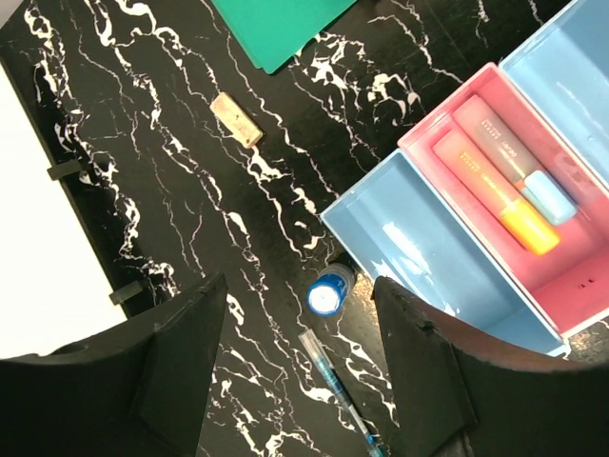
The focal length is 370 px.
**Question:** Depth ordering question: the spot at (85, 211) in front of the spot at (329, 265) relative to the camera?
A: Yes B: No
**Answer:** B: No

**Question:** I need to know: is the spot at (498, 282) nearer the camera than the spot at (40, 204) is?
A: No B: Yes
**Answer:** B: Yes

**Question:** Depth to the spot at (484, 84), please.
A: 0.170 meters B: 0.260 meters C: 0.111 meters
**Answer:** B: 0.260 meters

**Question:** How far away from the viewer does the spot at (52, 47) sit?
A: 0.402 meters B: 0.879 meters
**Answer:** A: 0.402 meters

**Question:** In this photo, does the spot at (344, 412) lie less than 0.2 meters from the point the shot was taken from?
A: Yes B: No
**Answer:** B: No

